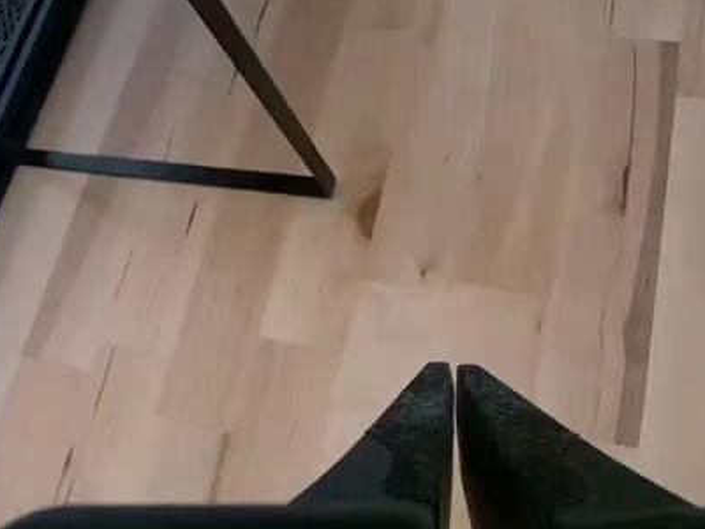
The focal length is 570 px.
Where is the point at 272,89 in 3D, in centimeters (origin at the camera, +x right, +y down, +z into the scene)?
(-3.0, -6.8, 22.8)

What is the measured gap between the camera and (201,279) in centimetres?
29.9

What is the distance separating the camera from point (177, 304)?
29.8 centimetres

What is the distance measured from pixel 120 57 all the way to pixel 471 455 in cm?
35.9

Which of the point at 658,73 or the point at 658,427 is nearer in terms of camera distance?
the point at 658,427

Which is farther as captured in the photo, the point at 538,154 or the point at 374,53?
the point at 374,53

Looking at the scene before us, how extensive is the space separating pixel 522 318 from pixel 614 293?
1.62 inches

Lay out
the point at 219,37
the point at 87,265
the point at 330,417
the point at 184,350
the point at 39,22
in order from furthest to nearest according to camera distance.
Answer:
the point at 39,22, the point at 87,265, the point at 184,350, the point at 330,417, the point at 219,37

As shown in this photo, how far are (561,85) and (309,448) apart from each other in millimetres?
213

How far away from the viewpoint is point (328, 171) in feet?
0.941

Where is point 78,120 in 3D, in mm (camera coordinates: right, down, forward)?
(-162, -85, 359)

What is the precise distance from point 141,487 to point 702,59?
1.101 feet

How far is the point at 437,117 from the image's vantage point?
0.293 meters

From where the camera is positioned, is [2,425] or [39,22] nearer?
[2,425]

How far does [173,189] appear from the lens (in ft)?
1.059

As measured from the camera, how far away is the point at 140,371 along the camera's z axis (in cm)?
29.1

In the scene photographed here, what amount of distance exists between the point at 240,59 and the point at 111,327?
0.542 feet

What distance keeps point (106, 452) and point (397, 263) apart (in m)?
0.167

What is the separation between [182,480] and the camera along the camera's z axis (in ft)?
0.875

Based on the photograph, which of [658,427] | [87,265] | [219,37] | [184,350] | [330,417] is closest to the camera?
[219,37]

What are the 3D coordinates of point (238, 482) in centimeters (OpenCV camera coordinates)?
(-5.1, 9.9, 25.9)

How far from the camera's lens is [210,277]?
0.977ft

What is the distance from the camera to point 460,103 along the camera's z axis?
0.956 feet
